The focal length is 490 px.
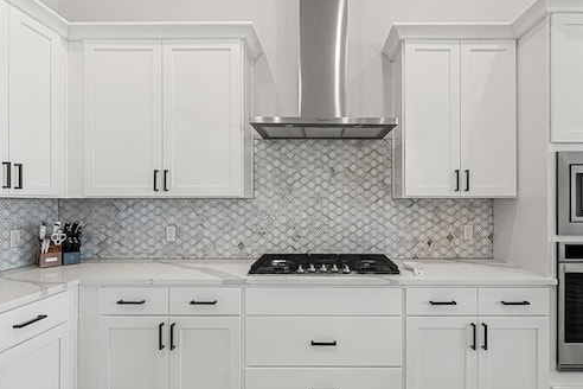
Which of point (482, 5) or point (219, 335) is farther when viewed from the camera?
point (482, 5)

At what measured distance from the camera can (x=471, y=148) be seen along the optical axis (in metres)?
2.90

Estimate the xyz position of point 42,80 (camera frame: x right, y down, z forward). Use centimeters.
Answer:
(-137, -63, 280)

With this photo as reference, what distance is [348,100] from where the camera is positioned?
334cm

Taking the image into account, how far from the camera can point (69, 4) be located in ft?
11.5

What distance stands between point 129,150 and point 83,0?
126cm

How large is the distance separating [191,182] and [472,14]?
2205 millimetres

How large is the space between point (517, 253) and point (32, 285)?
2.68 metres

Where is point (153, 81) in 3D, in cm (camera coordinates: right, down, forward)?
(-82, -67, 298)

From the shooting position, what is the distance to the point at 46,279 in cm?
266

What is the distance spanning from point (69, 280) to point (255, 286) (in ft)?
3.19

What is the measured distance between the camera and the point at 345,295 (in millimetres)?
2608

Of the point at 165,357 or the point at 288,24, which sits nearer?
the point at 165,357

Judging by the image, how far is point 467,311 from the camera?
2.55 m

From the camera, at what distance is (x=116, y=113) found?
9.87 feet

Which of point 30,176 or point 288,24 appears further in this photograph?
point 288,24

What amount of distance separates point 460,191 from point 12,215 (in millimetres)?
2666

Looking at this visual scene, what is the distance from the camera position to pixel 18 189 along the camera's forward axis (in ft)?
8.44

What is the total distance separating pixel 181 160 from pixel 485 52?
194 cm

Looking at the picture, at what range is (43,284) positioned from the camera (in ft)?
8.28

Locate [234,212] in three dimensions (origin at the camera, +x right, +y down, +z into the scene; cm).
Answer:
(-39, 13, 336)
